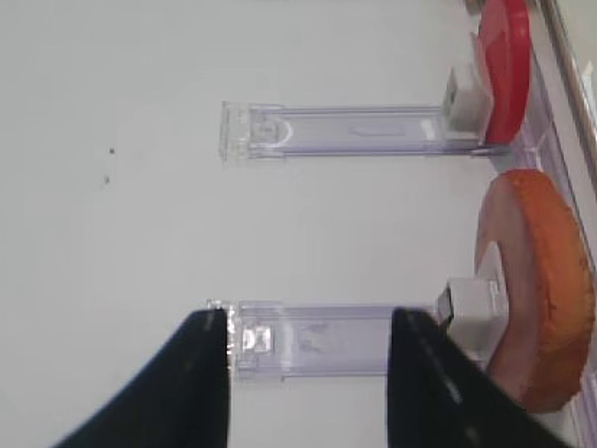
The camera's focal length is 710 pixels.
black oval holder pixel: Can't see any black oval holder.
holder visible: Yes.
